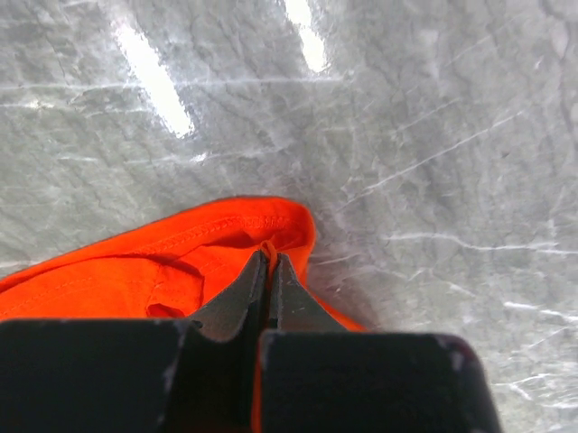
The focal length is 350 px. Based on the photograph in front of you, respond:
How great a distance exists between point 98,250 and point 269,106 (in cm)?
12.7

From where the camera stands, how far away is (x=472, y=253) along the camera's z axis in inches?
8.56

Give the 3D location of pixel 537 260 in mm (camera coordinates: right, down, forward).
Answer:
(159, 26, 222)

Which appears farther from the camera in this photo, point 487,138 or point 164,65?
point 487,138

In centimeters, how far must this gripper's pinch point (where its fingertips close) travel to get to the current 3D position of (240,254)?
5.6

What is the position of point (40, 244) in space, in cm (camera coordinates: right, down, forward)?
(-14.2, 1.5, 20.1)

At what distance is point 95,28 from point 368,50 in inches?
4.94

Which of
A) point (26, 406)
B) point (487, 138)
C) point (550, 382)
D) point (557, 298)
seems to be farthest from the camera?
point (550, 382)

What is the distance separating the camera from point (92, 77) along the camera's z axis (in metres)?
0.166

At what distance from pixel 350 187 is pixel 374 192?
1.4cm

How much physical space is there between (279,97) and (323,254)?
0.307 ft

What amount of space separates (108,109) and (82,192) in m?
0.049

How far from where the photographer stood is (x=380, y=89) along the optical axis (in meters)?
0.174

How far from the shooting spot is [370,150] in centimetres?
18.7

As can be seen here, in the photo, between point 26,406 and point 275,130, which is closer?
point 26,406

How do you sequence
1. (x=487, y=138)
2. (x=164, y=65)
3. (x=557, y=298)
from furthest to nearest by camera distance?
(x=557, y=298) > (x=487, y=138) > (x=164, y=65)

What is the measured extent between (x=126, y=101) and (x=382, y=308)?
0.633 feet

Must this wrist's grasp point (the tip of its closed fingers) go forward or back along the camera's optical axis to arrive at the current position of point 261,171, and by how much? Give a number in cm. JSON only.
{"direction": "forward", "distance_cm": 4.0}

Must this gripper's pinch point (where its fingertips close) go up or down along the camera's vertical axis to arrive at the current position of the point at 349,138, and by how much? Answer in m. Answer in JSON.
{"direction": "up", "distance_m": 0.059}

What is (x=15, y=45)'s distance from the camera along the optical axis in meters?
0.158

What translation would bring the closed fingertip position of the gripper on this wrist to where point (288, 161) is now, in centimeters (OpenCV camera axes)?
(0.6, -4.8, 3.8)

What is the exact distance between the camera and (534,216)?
208 mm

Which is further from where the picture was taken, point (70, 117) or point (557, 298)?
point (557, 298)

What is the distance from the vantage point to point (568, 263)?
0.735 ft

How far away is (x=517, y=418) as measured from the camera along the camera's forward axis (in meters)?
0.288

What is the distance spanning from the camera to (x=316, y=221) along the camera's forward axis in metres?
0.203

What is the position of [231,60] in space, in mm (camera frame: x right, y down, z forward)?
(-26, -74, 165)
